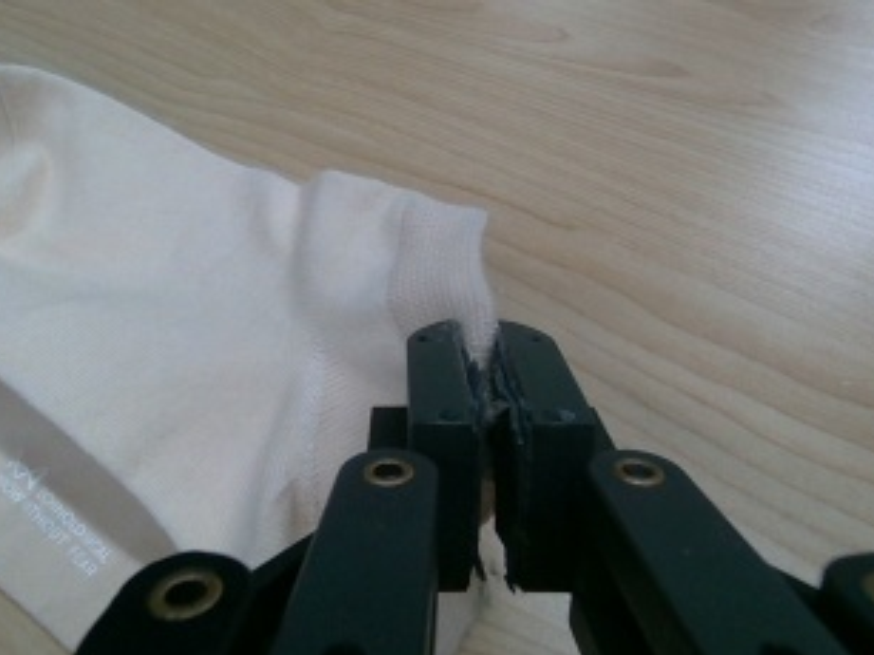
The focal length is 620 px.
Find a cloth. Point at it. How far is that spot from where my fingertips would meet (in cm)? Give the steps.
Where the fingertips would meet: at (474, 377), depth: about 11.2 cm
Cloth: at (115, 360), depth: about 13.9 cm
Ahead = object depth - fingertip depth = 13.9 - 11.2 = 2.7 cm
Right of the fingertips: about -7.9 cm
Down from the fingertips: about -0.2 cm
Total distance = sqrt(ahead^2 + right^2 + down^2) = sqrt(2.7^2 + (-7.9)^2 + (-0.2)^2) = 8.4 cm
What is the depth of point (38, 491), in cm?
14.9
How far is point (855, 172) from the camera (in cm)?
20.5
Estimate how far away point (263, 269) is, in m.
0.151
